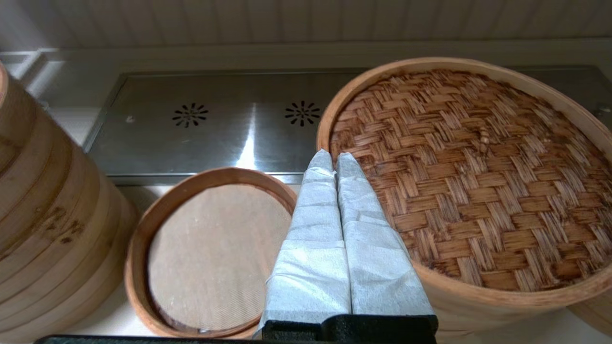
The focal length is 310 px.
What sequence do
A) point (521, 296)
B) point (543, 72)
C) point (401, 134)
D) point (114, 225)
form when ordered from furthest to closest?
point (543, 72)
point (114, 225)
point (401, 134)
point (521, 296)

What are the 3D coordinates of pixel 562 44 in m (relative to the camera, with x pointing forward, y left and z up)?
(0.737, -0.615, 0.320)

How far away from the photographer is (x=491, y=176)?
0.264m

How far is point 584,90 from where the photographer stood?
67.8 centimetres

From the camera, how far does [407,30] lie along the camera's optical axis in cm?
72.3

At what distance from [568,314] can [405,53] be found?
61.7cm

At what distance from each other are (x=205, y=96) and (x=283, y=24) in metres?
0.255

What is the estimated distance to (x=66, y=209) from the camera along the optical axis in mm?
373

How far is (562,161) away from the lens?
0.898 feet

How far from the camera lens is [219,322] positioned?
430mm

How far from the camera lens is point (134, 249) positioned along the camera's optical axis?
0.464m

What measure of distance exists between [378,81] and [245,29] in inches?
19.63

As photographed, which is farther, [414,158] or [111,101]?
[111,101]

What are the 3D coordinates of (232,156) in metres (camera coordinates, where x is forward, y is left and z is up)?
(0.658, 0.158, 0.044)

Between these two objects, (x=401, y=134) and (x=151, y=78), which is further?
(x=151, y=78)

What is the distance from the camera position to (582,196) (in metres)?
0.255

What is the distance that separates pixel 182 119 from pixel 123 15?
10.61 inches

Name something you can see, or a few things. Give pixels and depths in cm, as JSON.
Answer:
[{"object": "steel drain panel", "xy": [215, 124], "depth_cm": 71.3}]
